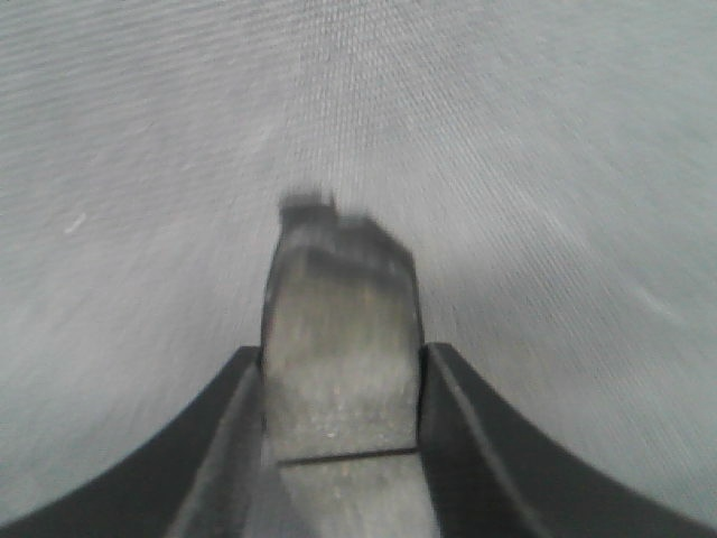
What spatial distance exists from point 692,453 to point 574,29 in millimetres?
133

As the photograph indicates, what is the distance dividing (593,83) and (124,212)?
143mm

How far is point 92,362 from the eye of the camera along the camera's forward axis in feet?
0.54

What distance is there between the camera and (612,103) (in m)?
0.17

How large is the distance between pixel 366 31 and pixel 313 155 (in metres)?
0.04

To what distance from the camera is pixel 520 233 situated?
6.52 inches

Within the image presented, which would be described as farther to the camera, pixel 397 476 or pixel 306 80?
pixel 306 80

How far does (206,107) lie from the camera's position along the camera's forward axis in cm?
16.1

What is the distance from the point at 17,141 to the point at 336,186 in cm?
9.2

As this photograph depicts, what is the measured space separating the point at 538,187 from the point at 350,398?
9.1 centimetres

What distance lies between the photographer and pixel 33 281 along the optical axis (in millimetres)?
162

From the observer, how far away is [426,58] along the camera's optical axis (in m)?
0.16

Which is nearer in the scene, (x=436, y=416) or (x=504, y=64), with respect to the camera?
(x=436, y=416)

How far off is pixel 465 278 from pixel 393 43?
2.86 inches

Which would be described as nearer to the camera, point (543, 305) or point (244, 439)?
point (244, 439)

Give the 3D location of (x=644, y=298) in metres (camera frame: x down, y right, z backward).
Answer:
(0.016, 0.091, -0.168)

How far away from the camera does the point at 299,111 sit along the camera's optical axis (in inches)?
6.39

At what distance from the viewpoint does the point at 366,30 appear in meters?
0.16

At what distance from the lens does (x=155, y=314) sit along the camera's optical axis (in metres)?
0.16

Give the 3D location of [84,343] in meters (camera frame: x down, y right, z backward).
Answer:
(0.029, -0.076, -0.163)

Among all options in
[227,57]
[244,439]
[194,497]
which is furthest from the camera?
[227,57]

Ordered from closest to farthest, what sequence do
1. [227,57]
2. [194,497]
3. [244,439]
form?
[194,497] → [244,439] → [227,57]

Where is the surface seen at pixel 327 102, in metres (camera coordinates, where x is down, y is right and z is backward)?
(-0.042, -0.005, -0.162)
